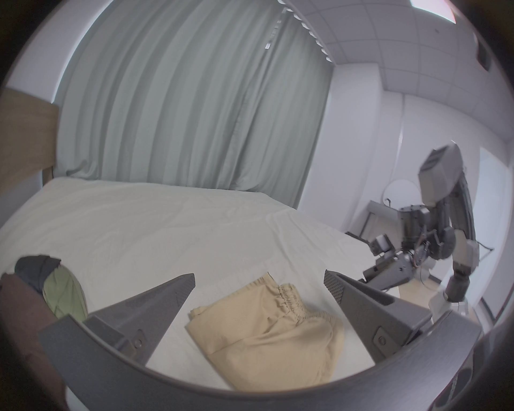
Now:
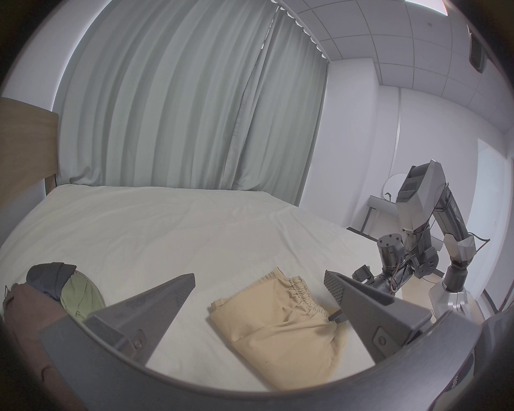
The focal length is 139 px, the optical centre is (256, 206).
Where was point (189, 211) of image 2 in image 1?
[182, 209]
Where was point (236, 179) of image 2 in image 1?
[234, 179]
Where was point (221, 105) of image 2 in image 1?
[221, 103]
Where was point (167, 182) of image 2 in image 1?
[164, 178]
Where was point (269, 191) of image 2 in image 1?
[268, 192]
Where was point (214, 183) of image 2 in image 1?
[211, 182]
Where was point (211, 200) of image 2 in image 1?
[206, 198]
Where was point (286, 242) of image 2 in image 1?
[281, 245]
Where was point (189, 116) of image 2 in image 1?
[188, 113]
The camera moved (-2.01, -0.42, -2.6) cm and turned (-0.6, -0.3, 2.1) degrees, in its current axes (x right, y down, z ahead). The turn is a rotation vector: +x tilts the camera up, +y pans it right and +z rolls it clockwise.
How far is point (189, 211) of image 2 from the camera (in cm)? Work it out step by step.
In image 1: (182, 209)
Lens distortion: too large to triangulate
Depth by eye ≈ 66.3 cm
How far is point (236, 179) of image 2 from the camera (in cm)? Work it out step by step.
In image 1: (234, 179)
Lens distortion: small
Corrected for the turn = (234, 179) rotated by (0.6, 0.3, -2.1) degrees = (234, 178)
Shift in x = 234 − 236 = -2 px, too small to triangulate
Depth by eye ≈ 143.8 cm
